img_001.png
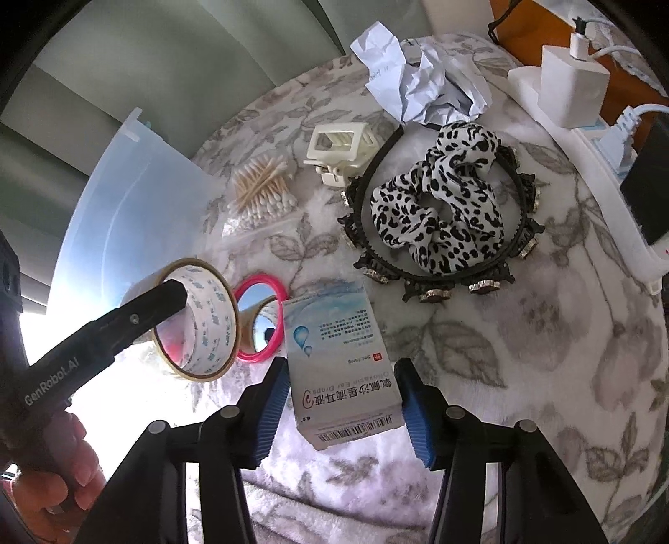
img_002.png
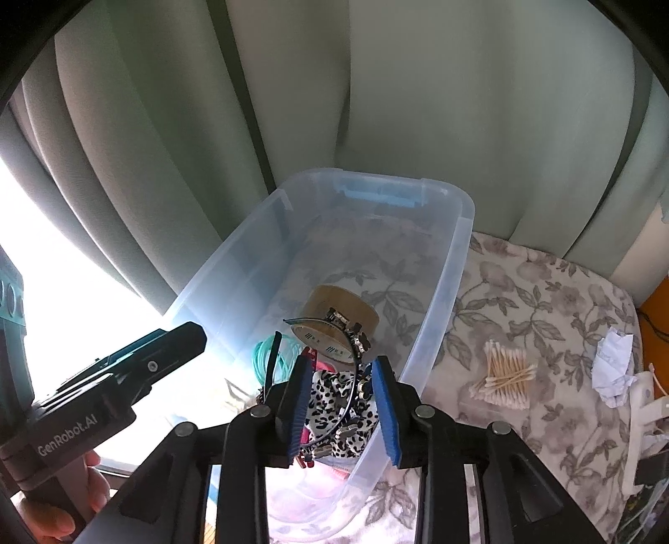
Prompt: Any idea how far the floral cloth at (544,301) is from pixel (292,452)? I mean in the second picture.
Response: About 38.8 cm

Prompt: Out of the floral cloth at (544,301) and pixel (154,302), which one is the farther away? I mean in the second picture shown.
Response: The floral cloth at (544,301)

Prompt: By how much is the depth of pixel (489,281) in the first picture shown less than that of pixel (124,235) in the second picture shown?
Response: 6.4 cm

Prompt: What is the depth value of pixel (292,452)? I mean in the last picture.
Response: About 7.1 cm

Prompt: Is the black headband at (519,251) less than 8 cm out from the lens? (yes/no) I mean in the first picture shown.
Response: No

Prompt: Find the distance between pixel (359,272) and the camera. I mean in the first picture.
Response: About 16.3 cm

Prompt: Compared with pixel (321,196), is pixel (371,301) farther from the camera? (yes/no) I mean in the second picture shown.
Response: Yes

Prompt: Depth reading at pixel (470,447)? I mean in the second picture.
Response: About 6.4 cm

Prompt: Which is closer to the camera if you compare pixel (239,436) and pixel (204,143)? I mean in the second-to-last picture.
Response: Pixel (239,436)

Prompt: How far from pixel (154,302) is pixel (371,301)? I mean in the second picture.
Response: About 28.0 cm

